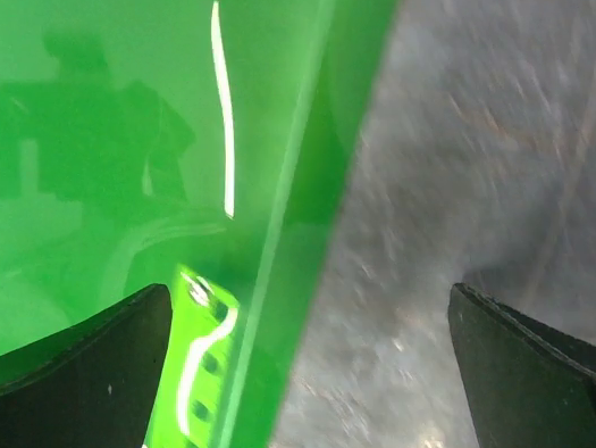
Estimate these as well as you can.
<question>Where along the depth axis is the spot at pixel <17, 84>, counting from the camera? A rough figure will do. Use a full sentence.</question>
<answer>The z-distance from the camera to the spot at pixel <17, 84> is 197 mm.</answer>
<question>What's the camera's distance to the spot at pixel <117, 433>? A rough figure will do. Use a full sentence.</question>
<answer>The z-distance from the camera to the spot at pixel <117, 433> is 109 mm.</answer>
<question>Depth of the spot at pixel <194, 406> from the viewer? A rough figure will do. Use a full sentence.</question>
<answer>Along the camera's viewing axis, the spot at pixel <194, 406> is 200 mm out.</answer>
